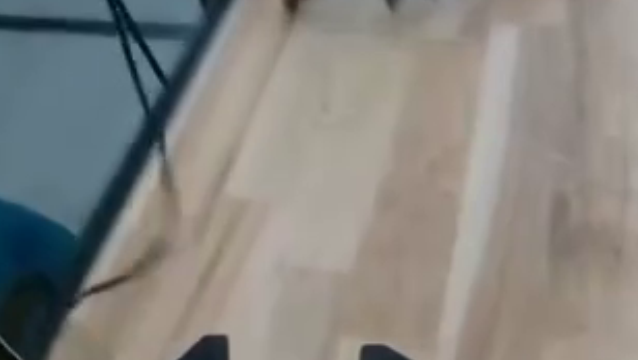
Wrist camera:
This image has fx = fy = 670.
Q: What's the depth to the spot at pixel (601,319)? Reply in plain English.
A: It's 31.4 centimeters away.
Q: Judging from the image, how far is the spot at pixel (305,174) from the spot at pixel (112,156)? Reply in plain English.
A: Close to 119.9 centimeters.
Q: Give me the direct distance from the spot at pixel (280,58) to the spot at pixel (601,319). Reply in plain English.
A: About 25.8 centimeters, straight-line.
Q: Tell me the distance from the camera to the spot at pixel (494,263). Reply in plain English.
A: About 33.9 centimeters from the camera.
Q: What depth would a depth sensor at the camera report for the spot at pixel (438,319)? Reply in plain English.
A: I'd say 31.9 centimeters.
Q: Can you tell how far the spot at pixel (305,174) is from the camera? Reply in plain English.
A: Roughly 38.9 centimeters from the viewpoint.
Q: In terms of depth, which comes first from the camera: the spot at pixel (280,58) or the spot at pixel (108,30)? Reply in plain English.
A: That would be the spot at pixel (280,58).
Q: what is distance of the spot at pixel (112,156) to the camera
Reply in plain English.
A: Its depth is about 149.5 centimeters.
